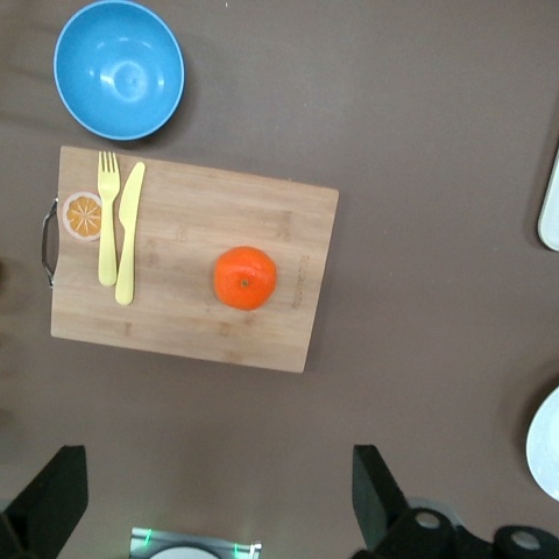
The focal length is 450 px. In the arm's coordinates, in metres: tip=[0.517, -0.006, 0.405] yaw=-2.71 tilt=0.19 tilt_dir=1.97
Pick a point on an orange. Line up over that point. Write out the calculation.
Orange: pixel (243, 268)
Spot straight below the gripper: (242, 249)
Gap right in the image ≈ 0.002 m
Gap up in the image ≈ -0.015 m
Image right, in the arm's axes = (cos(yaw), sin(yaw)) = (cos(-2.71), sin(-2.71)) = (-0.908, -0.418)
Image up, in the arm's axes = (-sin(yaw), cos(yaw)) = (0.418, -0.908)
Move = gap right × image right + gap up × image up = 0.002 × (-0.908, -0.418) + (-0.015) × (0.418, -0.908) = (-0.008, 0.013) m
Target = tip + move = (0.517, -0.006) + (-0.008, 0.013) = (0.509, 0.007) m
Length of the move = √((-0.008)² + 0.013²) = 0.015 m
Already lined up (within 0.02 m)? 0.015 < 0.02, so yes
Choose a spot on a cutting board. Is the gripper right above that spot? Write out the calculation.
Cutting board: pixel (200, 212)
Spot straight below the gripper: (242, 249)
Gap right in the image ≈ -0.049 m
Gap up in the image ≈ 0.041 m
Image right, in the arm's axes = (cos(yaw), sin(yaw)) = (cos(-2.71), sin(-2.71)) = (-0.908, -0.418)
Image up, in the arm's axes = (-sin(yaw), cos(yaw)) = (0.418, -0.908)
Move = gap right × image right + gap up × image up = -0.049 × (-0.908, -0.418) + 0.041 × (0.418, -0.908) = (0.062, -0.017) m
Target = tip + move = (0.517, -0.006) + (0.062, -0.017) = (0.579, -0.023) m
Length of the move = √(0.062² + (-0.017)²) = 0.064 m
Lined up (within 0.02 m)? 0.064 ≥ 0.02, so no
